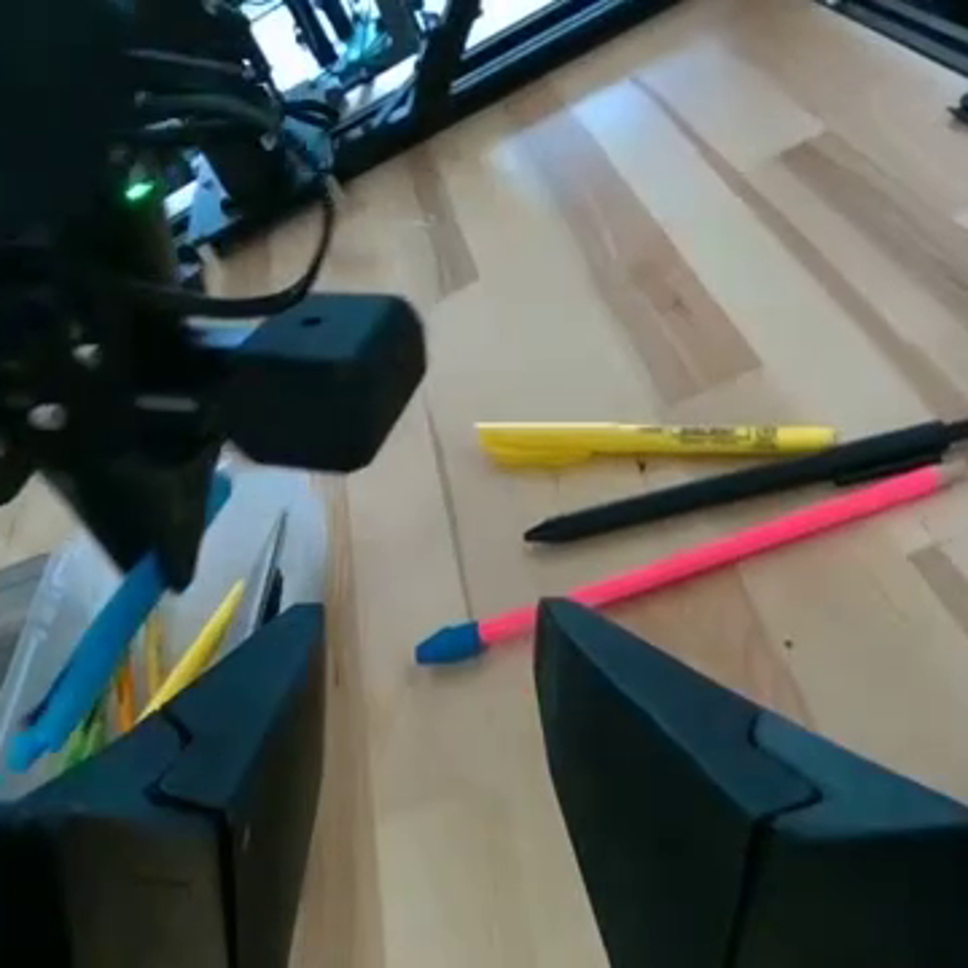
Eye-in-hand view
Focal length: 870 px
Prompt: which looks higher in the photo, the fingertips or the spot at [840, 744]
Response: The fingertips

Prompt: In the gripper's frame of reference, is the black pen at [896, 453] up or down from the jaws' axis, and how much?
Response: Down by 25 millimeters

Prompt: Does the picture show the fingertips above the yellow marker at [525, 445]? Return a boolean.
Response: False

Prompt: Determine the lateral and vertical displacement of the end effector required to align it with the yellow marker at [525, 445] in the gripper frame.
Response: Right by 58 millimeters, down by 47 millimeters

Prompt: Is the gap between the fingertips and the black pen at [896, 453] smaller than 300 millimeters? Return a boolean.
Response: True

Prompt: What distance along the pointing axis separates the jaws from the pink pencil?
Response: 170 millimeters

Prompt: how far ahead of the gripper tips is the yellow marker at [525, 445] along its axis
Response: 241 millimeters

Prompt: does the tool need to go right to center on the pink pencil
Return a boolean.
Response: True

